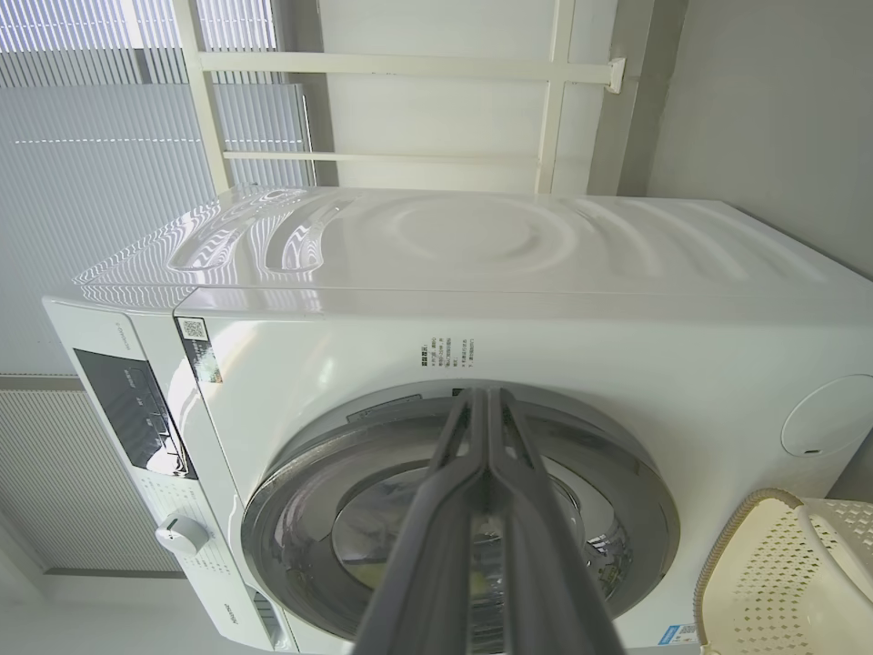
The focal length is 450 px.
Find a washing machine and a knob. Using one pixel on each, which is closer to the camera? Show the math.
Washing machine: at (281, 335), depth: about 36.6 cm
Knob: at (180, 535), depth: about 49.6 cm
Depths: 36.6 < 49.6
Closer: washing machine
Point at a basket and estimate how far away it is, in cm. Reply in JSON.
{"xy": [775, 601], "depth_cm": 54.3}
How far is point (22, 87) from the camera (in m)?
0.95
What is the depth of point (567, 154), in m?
1.06
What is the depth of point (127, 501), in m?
1.62
